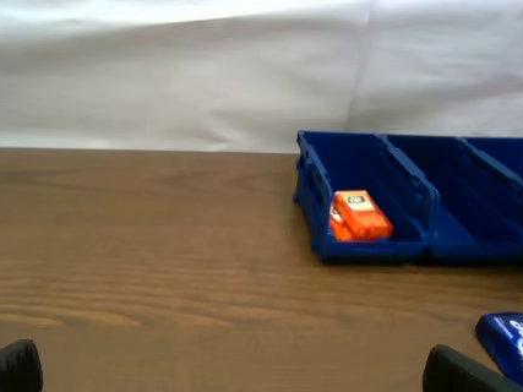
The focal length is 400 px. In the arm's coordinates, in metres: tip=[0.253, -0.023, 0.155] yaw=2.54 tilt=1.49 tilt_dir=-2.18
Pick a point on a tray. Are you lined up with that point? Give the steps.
Tray: at (429, 208)
Spot straight below the gripper: below the image
Error right in the image ≈ 0.174 m
Error up in the image ≈ 0.260 m
Image right, in the arm's axes = (cos(yaw), sin(yaw)) = (cos(2.54), sin(2.54)) = (-0.824, 0.566)
Image up, in the arm's axes = (-sin(yaw), cos(yaw)) = (-0.566, -0.824)
Move = error right · image right + error up · image up = 0.174 · (-0.824, 0.566) + 0.260 · (-0.566, -0.824) = (-0.291, -0.116) m
Target = tip + move = (0.253, -0.023) + (-0.291, -0.116) = (-0.038, -0.139) m
Length of the move = √((-0.291)² + (-0.116)²) = 0.313 m
Lined up (within 0.02 m)? 0.313 ≥ 0.02, so no
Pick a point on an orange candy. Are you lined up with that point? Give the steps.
Orange candy: at (359, 214)
Spot straight below the gripper: below the image
Error right in the image ≈ 0.118 m
Error up in the image ≈ 0.275 m
Image right, in the arm's axes = (cos(yaw), sin(yaw)) = (cos(2.54), sin(2.54)) = (-0.824, 0.566)
Image up, in the arm's axes = (-sin(yaw), cos(yaw)) = (-0.566, -0.824)
Move = error right · image right + error up · image up = 0.118 · (-0.824, 0.566) + 0.275 · (-0.566, -0.824) = (-0.253, -0.160) m
Target = tip + move = (0.253, -0.023) + (-0.253, -0.160) = (0.000, -0.183) m
Length of the move = √((-0.253)² + (-0.160)²) = 0.299 m
Lined up (within 0.02 m)? 0.299 ≥ 0.02, so no
